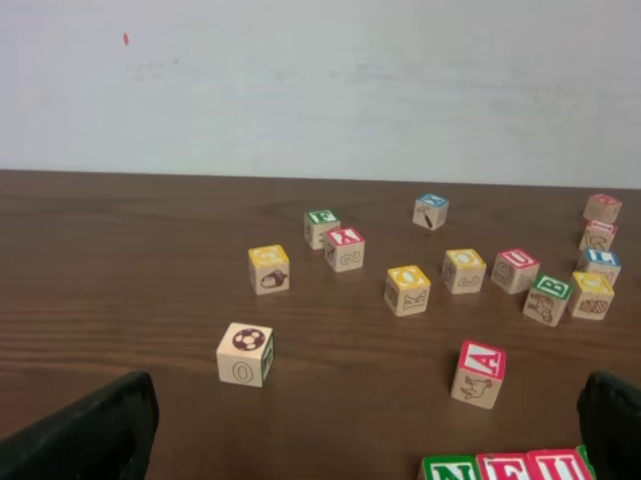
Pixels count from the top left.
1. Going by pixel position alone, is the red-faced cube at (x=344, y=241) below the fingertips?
No
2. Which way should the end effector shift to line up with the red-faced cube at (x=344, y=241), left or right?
Left
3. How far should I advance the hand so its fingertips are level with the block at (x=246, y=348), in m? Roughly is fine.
0.16 m
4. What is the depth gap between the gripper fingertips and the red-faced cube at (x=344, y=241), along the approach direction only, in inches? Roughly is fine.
12 in
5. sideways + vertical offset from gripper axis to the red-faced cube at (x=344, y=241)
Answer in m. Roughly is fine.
Left: 0.02 m; down: 0.11 m
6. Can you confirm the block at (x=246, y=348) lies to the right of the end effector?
No
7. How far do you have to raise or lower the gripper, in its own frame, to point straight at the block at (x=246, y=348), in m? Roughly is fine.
Down: 0.12 m
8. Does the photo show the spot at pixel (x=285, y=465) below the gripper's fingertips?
Yes
